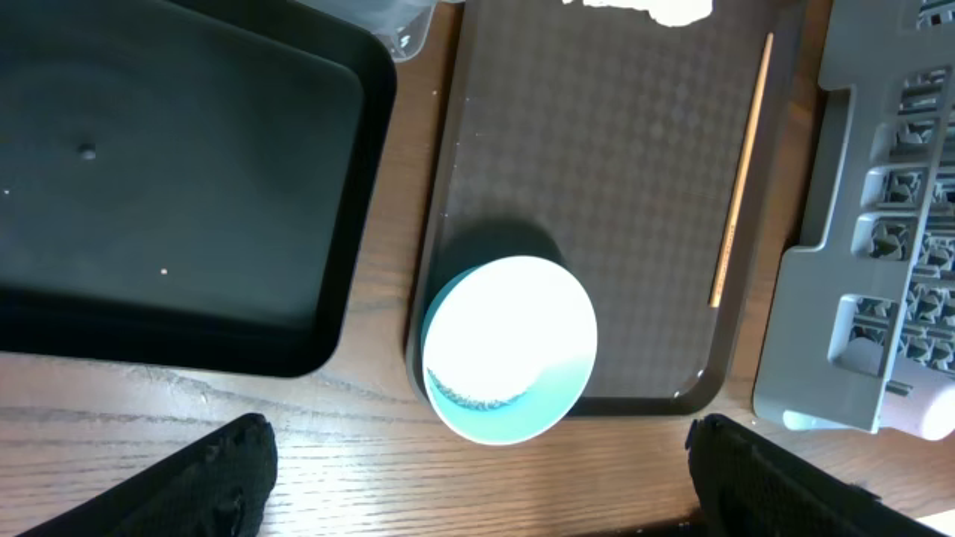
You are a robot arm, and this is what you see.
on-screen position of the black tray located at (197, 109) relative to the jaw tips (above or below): above
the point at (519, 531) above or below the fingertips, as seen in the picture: below
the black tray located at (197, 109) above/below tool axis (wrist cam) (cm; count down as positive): -4
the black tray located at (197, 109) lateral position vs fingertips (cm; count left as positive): 15
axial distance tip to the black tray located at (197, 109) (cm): 19
